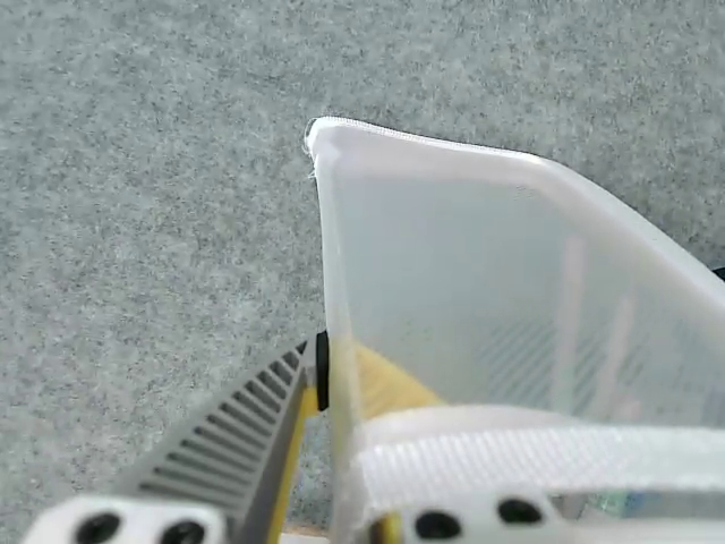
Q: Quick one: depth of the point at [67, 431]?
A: 268 mm
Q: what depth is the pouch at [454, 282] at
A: 203 mm
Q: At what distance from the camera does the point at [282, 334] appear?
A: 278 mm
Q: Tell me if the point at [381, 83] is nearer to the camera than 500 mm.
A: Yes
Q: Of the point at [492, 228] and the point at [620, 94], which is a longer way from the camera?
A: The point at [620, 94]
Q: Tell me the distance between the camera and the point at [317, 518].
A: 276 mm
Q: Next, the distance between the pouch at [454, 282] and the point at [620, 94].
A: 183 mm
